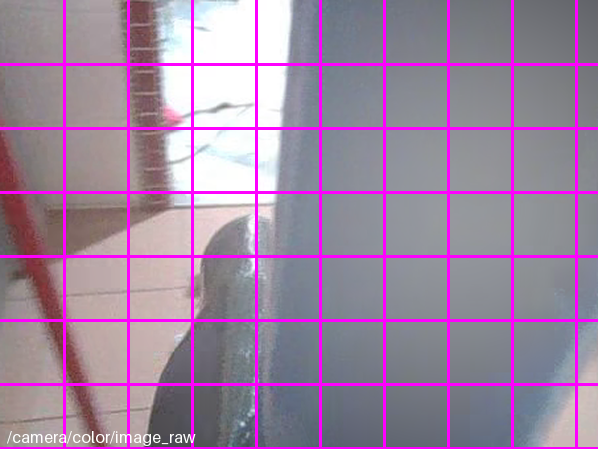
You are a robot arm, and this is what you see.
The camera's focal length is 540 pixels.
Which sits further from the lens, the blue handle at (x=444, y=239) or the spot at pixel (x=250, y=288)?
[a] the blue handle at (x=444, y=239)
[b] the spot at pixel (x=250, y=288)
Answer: [b]
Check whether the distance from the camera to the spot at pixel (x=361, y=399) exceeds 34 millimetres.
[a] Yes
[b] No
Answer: [a]
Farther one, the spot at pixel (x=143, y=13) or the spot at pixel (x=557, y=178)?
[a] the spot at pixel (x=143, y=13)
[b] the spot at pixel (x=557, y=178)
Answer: [a]
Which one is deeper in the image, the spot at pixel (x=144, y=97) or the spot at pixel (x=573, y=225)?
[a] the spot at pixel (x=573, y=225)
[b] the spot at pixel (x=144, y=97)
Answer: [b]
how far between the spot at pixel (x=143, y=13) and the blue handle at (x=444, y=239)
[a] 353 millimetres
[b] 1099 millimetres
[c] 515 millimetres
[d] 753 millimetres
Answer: [b]
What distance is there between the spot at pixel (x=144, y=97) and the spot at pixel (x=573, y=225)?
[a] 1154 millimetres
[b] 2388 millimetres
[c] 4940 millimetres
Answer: [a]
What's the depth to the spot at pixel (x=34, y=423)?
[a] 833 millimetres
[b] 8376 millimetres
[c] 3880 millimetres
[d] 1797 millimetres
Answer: [a]
